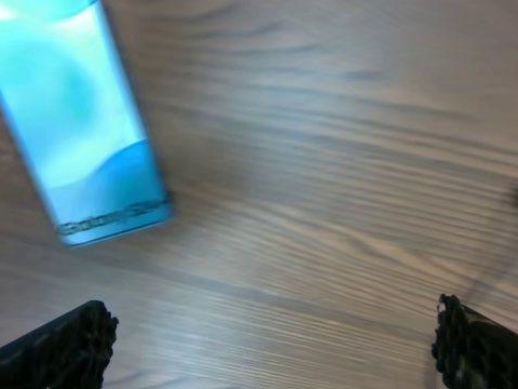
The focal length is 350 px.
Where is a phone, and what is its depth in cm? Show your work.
Position in the image: (41, 42)
Edges: (9, 129), (129, 86)
Span in the image = √((129 - 9)² + (129 - 86)²) = 127 px
True span ≈ 7.6 cm
Distance = focal length · true span / span in the image = 350 · 7.6 / 127 = 20.9 cm
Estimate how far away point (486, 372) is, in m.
0.077
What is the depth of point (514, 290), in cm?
34.3
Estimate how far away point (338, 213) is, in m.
0.281
